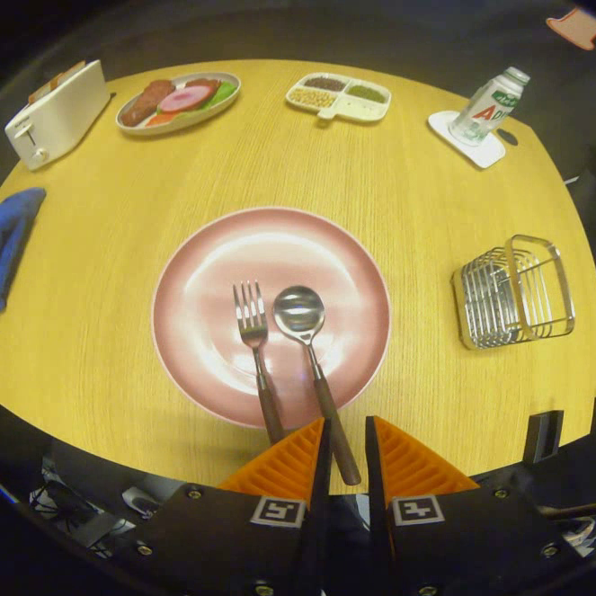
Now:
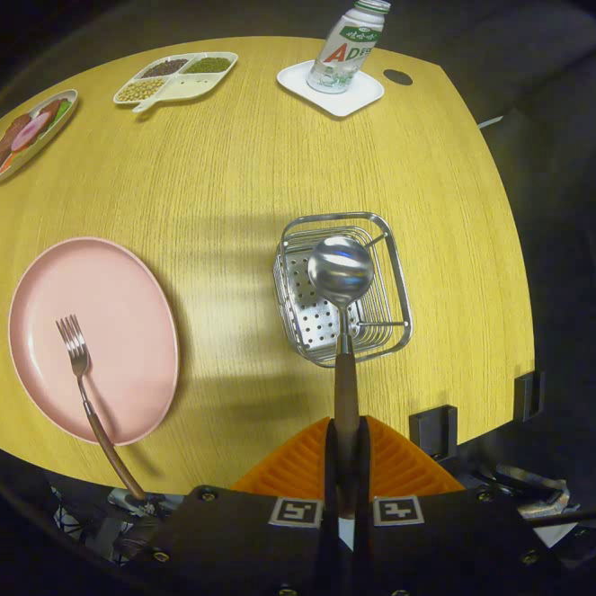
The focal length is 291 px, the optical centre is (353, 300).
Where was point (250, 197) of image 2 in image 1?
[431, 219]
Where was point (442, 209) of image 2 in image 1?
hidden
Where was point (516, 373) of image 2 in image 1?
[595, 393]
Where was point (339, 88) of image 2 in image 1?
[476, 142]
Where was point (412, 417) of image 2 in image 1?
[532, 417]
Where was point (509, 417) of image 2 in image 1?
[588, 429]
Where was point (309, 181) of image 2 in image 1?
[470, 216]
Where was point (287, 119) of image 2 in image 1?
[445, 161]
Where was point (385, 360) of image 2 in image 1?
[519, 364]
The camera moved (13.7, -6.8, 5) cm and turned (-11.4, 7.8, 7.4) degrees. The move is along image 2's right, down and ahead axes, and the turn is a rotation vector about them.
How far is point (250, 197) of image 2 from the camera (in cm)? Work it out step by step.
Match in image 1: (431, 219)
Lens distortion: too large to triangulate
Depth by eye ≈ 26.4 cm
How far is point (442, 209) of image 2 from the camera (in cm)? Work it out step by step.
Match in image 1: hidden, so can't triangulate
Depth by eye ≈ 34.2 cm
